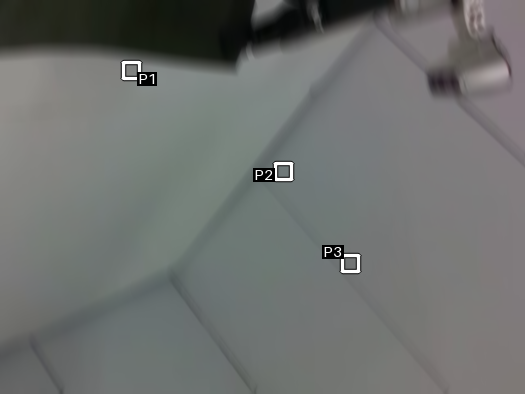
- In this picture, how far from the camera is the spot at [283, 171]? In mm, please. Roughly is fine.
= 1048
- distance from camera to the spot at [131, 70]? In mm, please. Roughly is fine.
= 523
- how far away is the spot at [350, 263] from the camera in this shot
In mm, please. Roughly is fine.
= 993
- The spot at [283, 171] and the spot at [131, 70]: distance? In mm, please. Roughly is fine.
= 563
